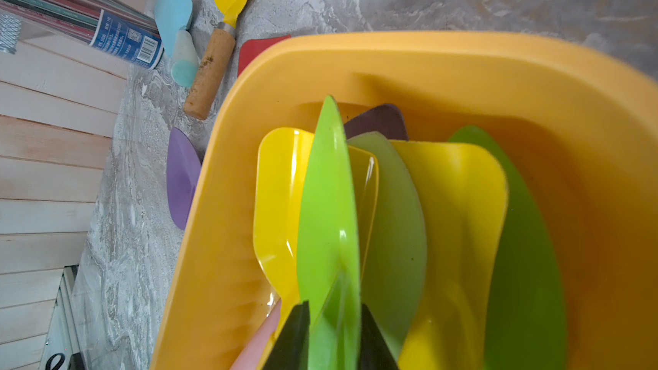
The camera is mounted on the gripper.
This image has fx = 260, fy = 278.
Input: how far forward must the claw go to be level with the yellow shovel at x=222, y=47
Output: 20.0 cm
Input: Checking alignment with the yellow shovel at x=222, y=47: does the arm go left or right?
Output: Left
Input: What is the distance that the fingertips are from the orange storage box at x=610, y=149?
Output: 9.0 cm
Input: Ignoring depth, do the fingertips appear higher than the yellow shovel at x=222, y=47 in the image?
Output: No
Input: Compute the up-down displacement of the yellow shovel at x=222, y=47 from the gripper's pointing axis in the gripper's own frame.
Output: Up 7.7 cm
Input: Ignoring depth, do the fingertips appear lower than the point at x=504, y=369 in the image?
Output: No
